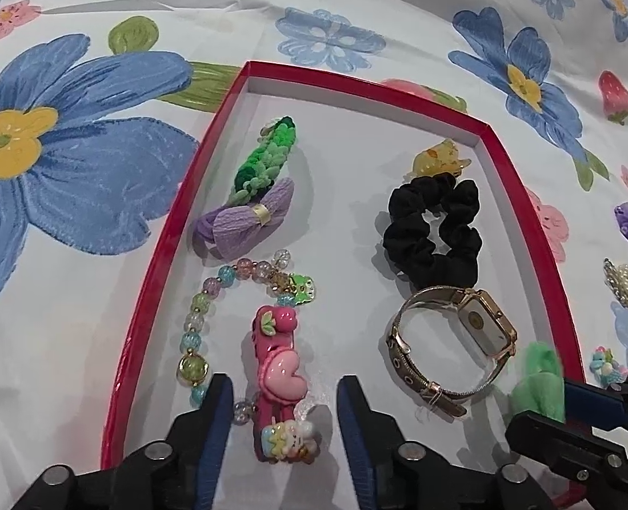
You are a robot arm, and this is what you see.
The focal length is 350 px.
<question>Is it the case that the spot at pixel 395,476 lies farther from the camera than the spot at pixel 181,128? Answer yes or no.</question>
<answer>No</answer>
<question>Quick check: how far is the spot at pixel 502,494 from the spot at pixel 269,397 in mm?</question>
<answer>My estimate is 86 mm.</answer>
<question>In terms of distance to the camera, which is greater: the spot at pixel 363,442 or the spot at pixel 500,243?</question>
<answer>I think the spot at pixel 500,243.</answer>
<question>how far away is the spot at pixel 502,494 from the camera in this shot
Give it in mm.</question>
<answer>The camera is 56 mm from the spot at pixel 502,494.</answer>
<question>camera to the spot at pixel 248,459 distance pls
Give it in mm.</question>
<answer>It's roughly 113 mm from the lens.</answer>
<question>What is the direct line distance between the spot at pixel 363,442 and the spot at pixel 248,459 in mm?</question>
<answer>roughly 57 mm</answer>
